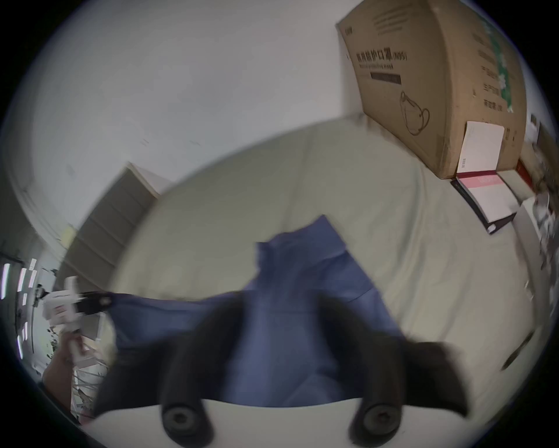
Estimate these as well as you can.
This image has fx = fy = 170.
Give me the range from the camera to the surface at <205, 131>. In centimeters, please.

Roughly 75.2 cm from the viewpoint.

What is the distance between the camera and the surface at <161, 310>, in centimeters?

It's about 25.1 cm away.

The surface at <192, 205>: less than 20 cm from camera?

No

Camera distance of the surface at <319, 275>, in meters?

0.215 m.

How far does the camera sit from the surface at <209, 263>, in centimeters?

Depth: 33.7 cm.

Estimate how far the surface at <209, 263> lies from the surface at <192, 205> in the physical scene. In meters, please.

~0.302 m

